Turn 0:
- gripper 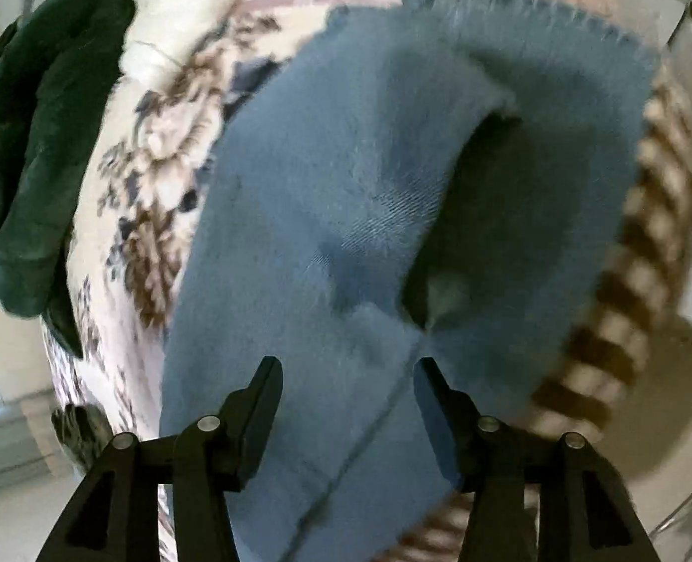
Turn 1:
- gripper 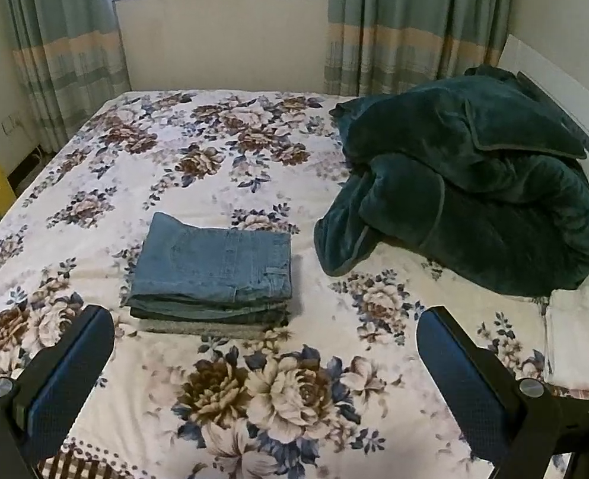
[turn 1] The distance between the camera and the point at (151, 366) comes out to 73.4 cm.
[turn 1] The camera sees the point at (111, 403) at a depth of 65.2 cm.
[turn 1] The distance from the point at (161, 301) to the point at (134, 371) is 17.5 cm.
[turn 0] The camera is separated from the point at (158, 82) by 25.2 cm.
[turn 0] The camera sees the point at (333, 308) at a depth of 18.3 cm.
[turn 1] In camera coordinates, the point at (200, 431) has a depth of 64.2 cm.
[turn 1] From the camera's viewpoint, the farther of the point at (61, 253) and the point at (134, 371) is the point at (61, 253).
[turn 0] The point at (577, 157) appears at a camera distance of 10.7 cm.
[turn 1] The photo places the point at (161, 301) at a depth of 76.6 cm.
